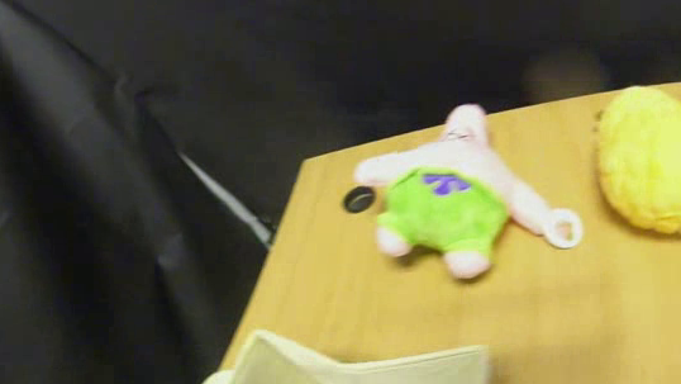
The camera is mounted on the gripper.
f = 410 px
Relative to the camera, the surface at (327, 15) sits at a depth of 71.4 cm.
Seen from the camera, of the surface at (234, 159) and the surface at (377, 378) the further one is the surface at (234, 159).
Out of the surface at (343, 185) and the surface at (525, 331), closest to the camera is the surface at (525, 331).
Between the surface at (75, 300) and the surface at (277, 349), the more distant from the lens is the surface at (75, 300).
